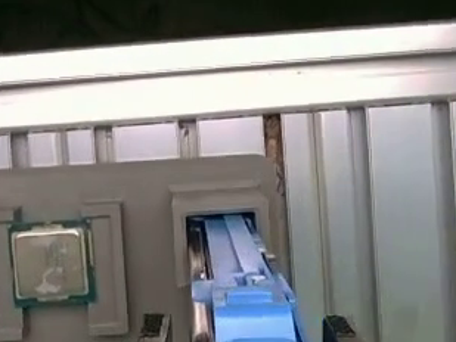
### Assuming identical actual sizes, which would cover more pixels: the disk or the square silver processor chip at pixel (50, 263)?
The disk

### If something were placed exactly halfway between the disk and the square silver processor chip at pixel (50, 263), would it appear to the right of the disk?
No

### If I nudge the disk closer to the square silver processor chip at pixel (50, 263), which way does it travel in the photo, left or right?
Left

